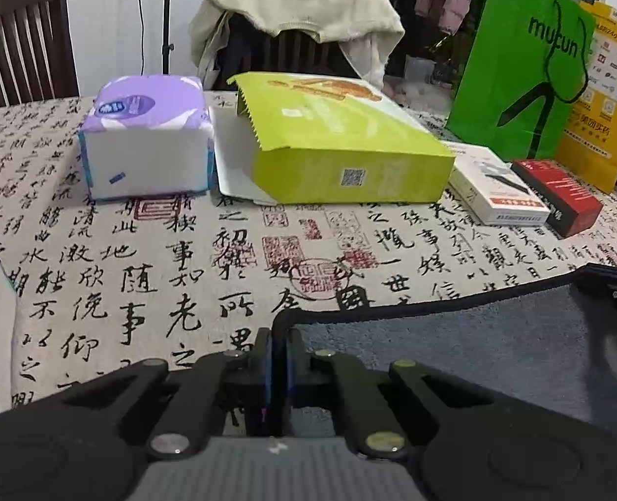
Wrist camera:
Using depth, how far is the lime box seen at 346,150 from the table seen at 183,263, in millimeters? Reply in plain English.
In the real scene, the lime box seen at 346,150 and the table seen at 183,263 are separated by 140 mm, point to point.
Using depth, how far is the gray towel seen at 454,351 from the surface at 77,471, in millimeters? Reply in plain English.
In the real scene, the gray towel seen at 454,351 and the surface at 77,471 are separated by 196 mm, point to point.
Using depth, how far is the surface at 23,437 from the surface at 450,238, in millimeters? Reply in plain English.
In the real scene, the surface at 23,437 and the surface at 450,238 are separated by 298 mm, point to point.
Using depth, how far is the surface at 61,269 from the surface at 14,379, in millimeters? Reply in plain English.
In the real scene, the surface at 61,269 and the surface at 14,379 are separated by 82 mm, point to point.
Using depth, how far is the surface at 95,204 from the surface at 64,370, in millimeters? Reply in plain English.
In the real scene, the surface at 95,204 and the surface at 64,370 are separated by 146 mm, point to point.
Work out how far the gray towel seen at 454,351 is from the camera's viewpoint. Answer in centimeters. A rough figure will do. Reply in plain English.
The gray towel seen at 454,351 sits 19 cm from the camera.
